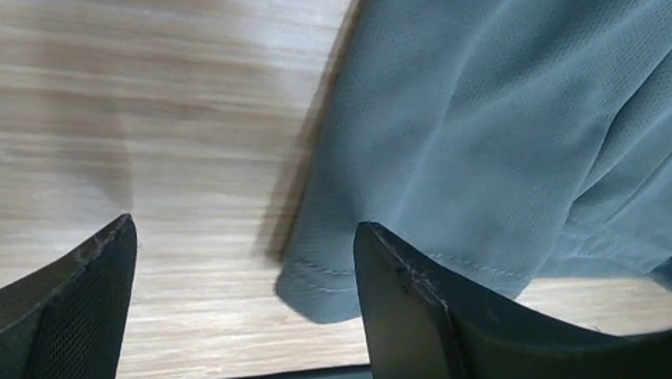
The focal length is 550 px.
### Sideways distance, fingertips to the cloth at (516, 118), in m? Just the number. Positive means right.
0.085

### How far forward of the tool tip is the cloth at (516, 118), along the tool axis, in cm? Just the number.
4.0

